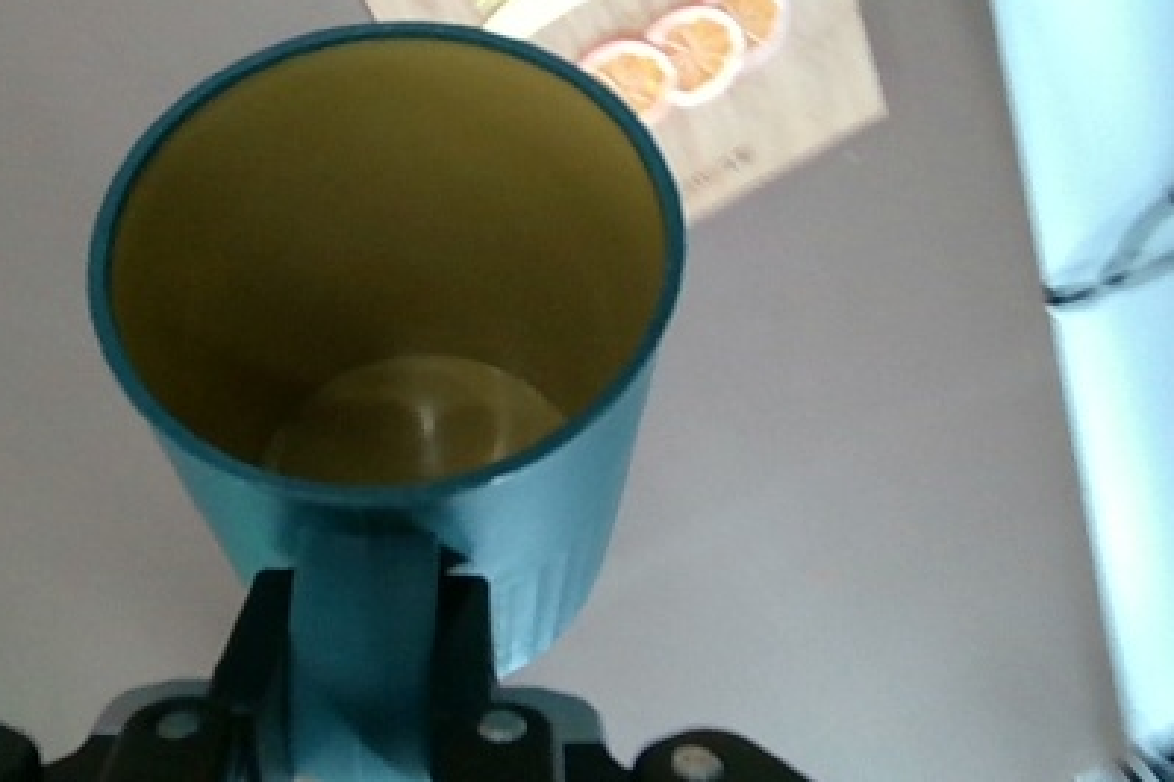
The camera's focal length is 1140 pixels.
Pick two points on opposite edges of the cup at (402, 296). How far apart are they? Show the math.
Real size: about 10.6 cm
Edge pixels: (285, 41), (558, 637)
Size in the image = sqrt((558 - 285)^2 + (637 - 41)^2) = 656 px
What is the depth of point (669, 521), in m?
0.86
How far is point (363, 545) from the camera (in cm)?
13.9
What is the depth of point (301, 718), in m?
0.14
